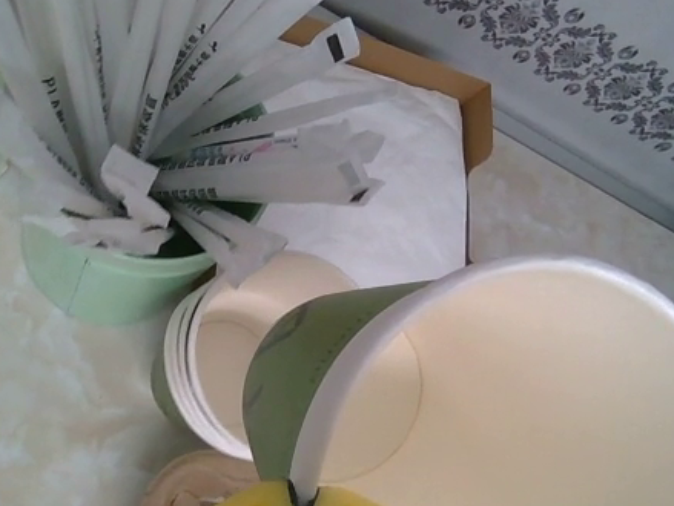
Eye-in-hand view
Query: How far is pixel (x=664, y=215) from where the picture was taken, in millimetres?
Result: Approximately 654mm
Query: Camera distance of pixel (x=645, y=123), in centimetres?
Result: Approximately 58.1cm
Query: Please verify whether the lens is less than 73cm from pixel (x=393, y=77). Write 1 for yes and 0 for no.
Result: 1
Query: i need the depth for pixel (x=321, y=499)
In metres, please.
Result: Approximately 0.082m
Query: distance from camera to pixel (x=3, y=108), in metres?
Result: Approximately 0.176m
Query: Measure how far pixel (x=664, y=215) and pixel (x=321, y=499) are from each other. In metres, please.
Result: Approximately 0.671m
